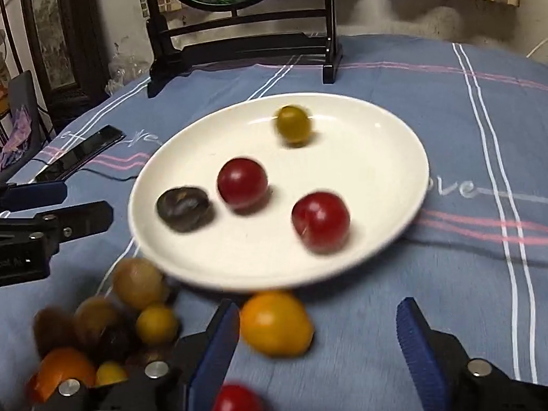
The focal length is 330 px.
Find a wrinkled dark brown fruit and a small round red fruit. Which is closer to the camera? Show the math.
Wrinkled dark brown fruit: pixel (184, 210), depth ≈ 23.8 cm
Small round red fruit: pixel (319, 215), depth ≈ 20.8 cm
Compare the depths: 20.8 < 23.8
Closer to the camera: small round red fruit
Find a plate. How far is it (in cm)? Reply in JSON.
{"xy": [364, 155], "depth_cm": 29.8}
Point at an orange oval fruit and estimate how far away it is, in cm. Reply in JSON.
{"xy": [275, 325], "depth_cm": 16.5}
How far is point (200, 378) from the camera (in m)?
0.074
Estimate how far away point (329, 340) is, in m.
0.184
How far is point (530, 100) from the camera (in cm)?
36.4
